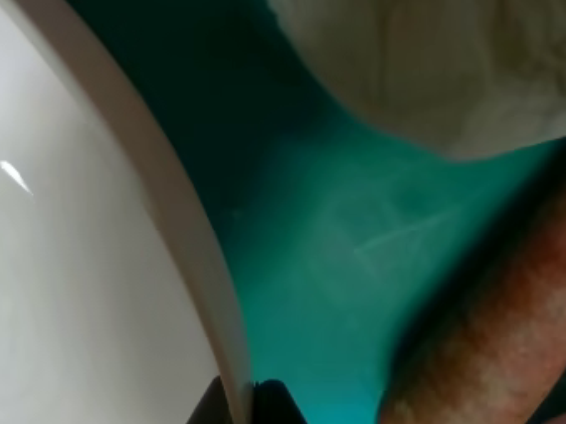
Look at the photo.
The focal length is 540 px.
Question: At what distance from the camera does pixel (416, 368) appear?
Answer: Its depth is about 0.13 m.

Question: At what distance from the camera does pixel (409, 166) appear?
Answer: Its depth is about 0.12 m.

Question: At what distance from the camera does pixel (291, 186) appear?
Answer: Its depth is about 0.13 m.

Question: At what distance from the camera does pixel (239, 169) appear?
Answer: Its depth is about 0.13 m.

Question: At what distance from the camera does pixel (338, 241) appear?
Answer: Its depth is about 0.13 m.

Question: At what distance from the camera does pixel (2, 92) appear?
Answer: Its depth is about 0.10 m.

